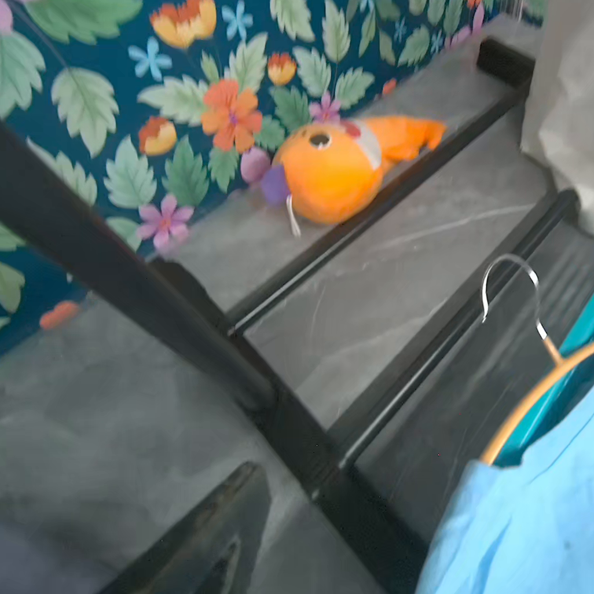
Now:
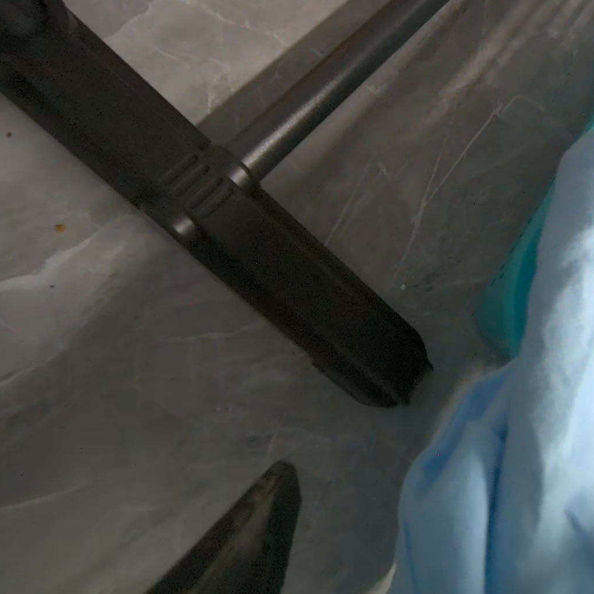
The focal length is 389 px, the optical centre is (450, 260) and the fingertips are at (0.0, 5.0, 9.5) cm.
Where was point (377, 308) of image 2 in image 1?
[410, 546]
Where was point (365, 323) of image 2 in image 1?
[401, 557]
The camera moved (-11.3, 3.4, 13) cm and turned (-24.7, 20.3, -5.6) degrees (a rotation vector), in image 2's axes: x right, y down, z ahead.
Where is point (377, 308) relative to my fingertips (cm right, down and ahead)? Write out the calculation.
Same point in image 1: (410, 546)
Lens distortion: small
With the camera's turn undone = (410, 546) rotated by (24.7, -20.3, 5.6) degrees = (261, 344)
Parallax in x = 261 - 377 = -116 px
Pixels from centre = 261 - 450 = -189 px
Depth = (focal length * move right - pixels from centre * move ahead) / parallax = (389 * (-11.3) - (-189) * 13) / (-116) = (-4395.7 - (-2457)) / (-116) = -1938.7 / (-116) = 16.7 cm
Right of the camera ≈ -3.1 cm
Down from the camera ≈ 1.9 cm
Offset = (right, down, depth) - fingertips = (-3.1, 1.9, 16.7) - (0.0, 5.0, 9.5) = (-3.1, -3.1, 7.2) cm
Between the fingers? no
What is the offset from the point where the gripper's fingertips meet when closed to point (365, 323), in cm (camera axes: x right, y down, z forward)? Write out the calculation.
Same point in image 1: (401, 557)
Lens distortion: small
With the camera's turn undone = (401, 557) rotated by (24.7, -20.3, 5.6) degrees = (252, 353)
Parallax in x = 252 - 365 = -113 px
Pixels from centre = 252 - 450 = -198 px
Depth = (focal length * move right - pixels from centre * move ahead) / parallax = (389 * (-11.3) - (-198) * 13) / (-113) = (-4395.7 - (-2574)) / (-113) = -1821.7 / (-113) = 16.1 cm
Right of the camera ≈ -3.5 cm
Down from the camera ≈ 2.4 cm
Offset = (right, down, depth) - fingertips = (-3.5, 2.4, 16.1) - (0.0, 5.0, 9.5) = (-3.5, -2.6, 6.6) cm
Between the fingers? no
